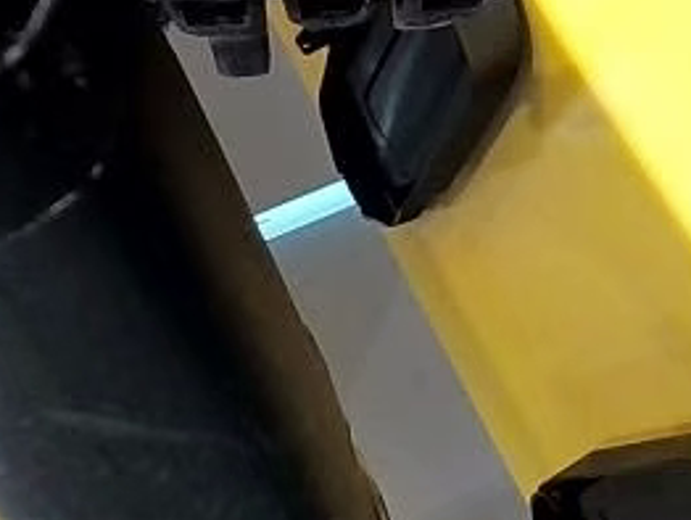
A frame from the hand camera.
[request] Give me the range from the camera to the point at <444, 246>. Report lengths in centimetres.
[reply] 55.6cm.
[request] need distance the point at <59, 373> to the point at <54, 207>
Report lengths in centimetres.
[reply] 1.4cm.
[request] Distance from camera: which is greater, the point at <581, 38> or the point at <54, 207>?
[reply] The point at <581, 38>.
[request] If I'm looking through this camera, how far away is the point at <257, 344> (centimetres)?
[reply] 6.7cm.
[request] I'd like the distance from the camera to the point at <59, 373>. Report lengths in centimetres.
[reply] 6.0cm.
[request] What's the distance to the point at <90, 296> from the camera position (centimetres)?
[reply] 5.8cm.
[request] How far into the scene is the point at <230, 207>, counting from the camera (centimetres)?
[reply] 6.6cm.
